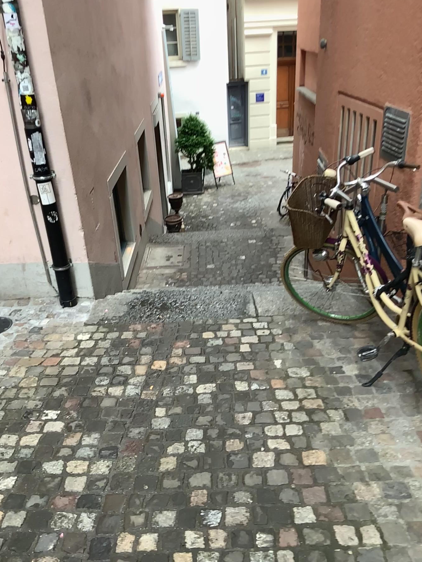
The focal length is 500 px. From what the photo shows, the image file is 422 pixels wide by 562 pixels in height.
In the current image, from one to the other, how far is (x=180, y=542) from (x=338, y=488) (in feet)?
2.22

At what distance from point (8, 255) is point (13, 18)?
163cm

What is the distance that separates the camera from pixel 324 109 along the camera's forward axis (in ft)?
15.2

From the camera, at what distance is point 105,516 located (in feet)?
6.58

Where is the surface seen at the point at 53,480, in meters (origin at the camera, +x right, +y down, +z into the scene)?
(-0.68, 0.87, 2.18)

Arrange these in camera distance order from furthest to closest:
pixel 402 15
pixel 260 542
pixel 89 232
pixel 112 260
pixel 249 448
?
pixel 112 260, pixel 89 232, pixel 402 15, pixel 249 448, pixel 260 542

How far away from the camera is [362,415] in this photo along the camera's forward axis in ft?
8.20

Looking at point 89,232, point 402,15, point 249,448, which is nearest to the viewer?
point 249,448

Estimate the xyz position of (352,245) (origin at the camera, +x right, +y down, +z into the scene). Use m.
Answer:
(0.80, -0.20, 2.83)

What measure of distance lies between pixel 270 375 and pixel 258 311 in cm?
85

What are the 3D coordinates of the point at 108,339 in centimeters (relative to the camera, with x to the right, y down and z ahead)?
(-70, 40, 339)

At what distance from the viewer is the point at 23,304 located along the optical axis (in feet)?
12.7

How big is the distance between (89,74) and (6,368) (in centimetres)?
234

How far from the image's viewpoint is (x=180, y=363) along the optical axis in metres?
3.08

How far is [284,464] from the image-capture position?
2215 mm

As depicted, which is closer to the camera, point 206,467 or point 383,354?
point 206,467

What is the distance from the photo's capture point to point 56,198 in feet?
11.6

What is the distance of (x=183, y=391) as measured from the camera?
2794mm

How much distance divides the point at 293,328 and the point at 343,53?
93.6 inches

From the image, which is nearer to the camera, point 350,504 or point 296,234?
point 350,504

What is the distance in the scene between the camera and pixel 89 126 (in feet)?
13.0

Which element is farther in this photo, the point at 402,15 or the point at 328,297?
the point at 328,297

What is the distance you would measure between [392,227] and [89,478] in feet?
7.92
